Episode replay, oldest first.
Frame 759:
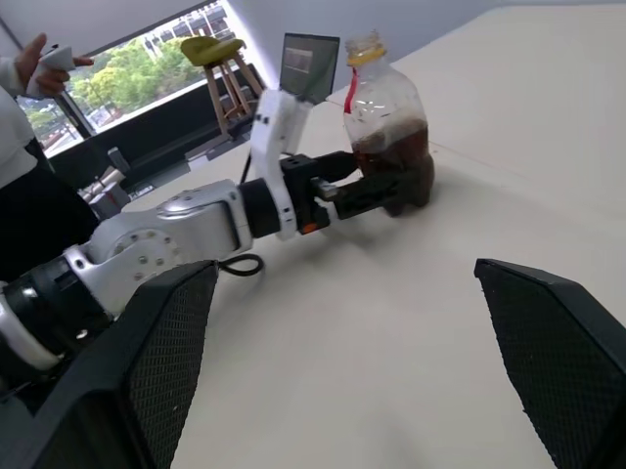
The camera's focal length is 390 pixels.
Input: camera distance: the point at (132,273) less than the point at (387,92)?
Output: yes
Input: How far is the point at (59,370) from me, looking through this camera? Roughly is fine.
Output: 27 cm
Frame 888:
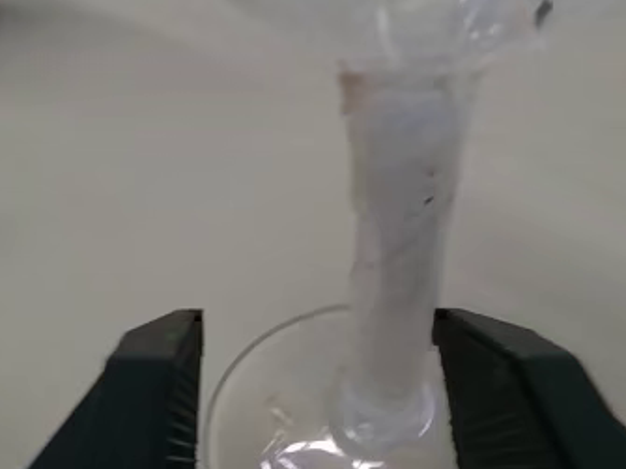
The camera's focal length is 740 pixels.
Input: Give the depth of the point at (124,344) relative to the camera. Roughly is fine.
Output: 8 cm
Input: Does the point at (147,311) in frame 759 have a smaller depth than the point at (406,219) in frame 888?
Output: yes
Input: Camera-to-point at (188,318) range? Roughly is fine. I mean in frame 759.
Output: 8 cm
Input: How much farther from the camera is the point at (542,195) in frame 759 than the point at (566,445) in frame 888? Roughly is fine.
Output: 25 cm
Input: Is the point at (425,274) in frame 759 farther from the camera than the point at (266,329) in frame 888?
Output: yes
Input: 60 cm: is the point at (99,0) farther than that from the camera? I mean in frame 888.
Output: no
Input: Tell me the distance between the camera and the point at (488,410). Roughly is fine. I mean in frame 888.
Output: 8 cm
